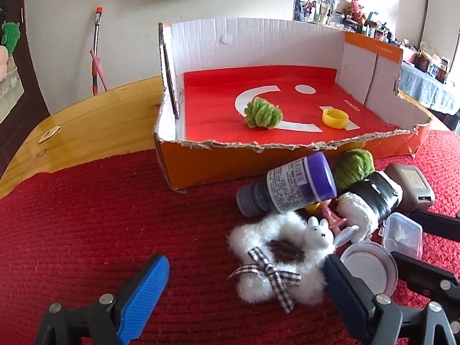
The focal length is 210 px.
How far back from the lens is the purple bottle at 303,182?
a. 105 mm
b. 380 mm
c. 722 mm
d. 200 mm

a

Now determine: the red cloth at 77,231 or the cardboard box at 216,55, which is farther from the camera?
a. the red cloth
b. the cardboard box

b

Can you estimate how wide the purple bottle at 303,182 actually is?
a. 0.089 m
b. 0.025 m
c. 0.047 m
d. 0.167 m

b

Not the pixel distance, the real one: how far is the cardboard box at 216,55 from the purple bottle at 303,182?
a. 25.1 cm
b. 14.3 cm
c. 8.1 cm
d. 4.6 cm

a

